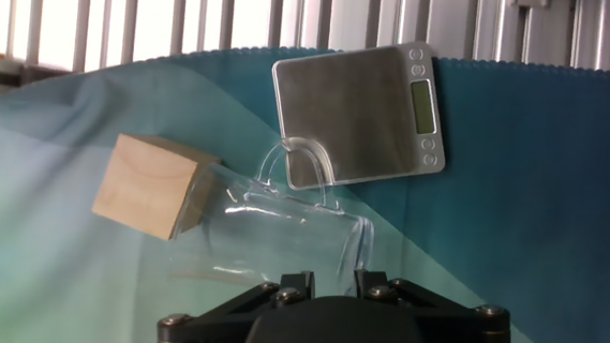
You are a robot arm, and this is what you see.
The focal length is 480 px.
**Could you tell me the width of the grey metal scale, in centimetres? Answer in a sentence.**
The physical width of the grey metal scale comes out to 12.4 cm.

